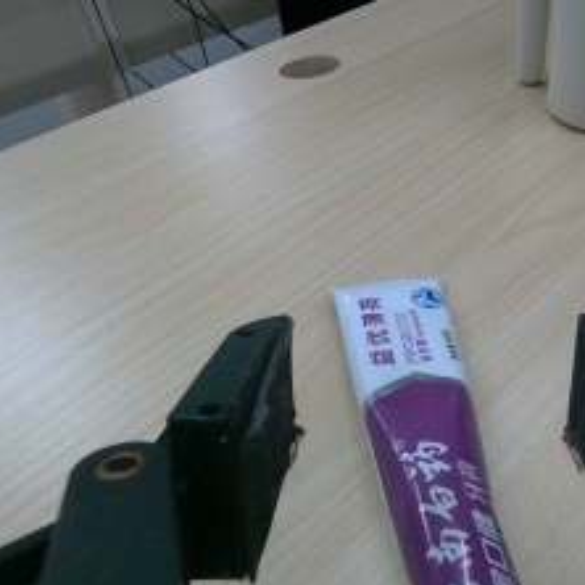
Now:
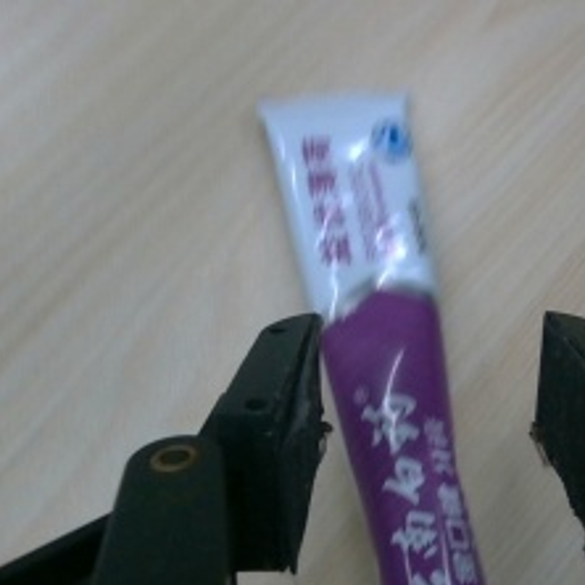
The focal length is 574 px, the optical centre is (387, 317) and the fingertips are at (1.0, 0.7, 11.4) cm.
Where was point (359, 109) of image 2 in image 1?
[402, 284]
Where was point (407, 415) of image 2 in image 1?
[439, 454]
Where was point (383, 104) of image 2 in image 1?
[421, 281]
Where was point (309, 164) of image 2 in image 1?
[363, 310]
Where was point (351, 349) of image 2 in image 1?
[390, 415]
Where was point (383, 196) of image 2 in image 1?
[421, 328]
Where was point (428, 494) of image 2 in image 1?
[461, 514]
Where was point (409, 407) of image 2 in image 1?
[441, 449]
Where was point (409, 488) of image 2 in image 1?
[443, 508]
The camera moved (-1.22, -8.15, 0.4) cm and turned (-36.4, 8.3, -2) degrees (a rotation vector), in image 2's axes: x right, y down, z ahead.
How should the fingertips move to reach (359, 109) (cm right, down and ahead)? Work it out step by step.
Match in image 1: (402, 284)
Lens distortion: small
Corrected for the turn = (402, 284) rotated by (36.4, -8.3, 2) degrees = (317, -163)
Disparity in y = -163 − 109 = -272 px
Pixels from centre = -163 − 317 = -480 px
Depth = (focal length × move down − pixels from centre × move ahead) ÷ disparity = (574 × (-8.15) − (-480) × 0.4) ÷ (-272) = (-4678.1 − (-192)) ÷ (-272) = -4486.1 ÷ (-272) = 16.5 cm
Right of the camera = (x − centre x) × depth ÷ focal length = (359 − 387) × 16.5 ÷ 574 = -0.8 cm
Down from the camera = (y − centre y) × depth ÷ focal length = (109 − 317) × 16.5 ÷ 574 = -6.0 cm
Offset = (right, down, depth) − fingertips = (-0.8, -6.0, 16.5) − (1.0, 0.7, 11.4) = (-1.8, -6.7, 5.1) cm
Between the fingers? no
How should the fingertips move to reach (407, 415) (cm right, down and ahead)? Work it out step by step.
Match in image 1: (439, 454)
Lens distortion: small
Corrected for the turn = (439, 454) rotated by (36.4, -8.3, 2) degrees = (355, 73)
Disparity in y = 73 − 415 = -342 px
Pixels from centre = 73 − 317 = -244 px
Depth = (focal length × move down − pixels from centre × move ahead) ÷ disparity = (574 × (-8.15) − (-244) × 0.4) ÷ (-342) = (-4678.1 − (-97.6)) ÷ (-342) = -4580.5 ÷ (-342) = 13.4 cm
Right of the camera = (x − centre x) × depth ÷ focal length = (407 − 387) × 13.4 ÷ 574 = 0.5 cm
Down from the camera = (y − centre y) × depth ÷ focal length = (415 − 317) × 13.4 ÷ 574 = 2.3 cm
Offset = (right, down, depth) − fingertips = (0.5, 2.3, 13.4) − (1.0, 0.7, 11.4) = (-0.5, 1.6, 2.0) cm
Between the fingers? no
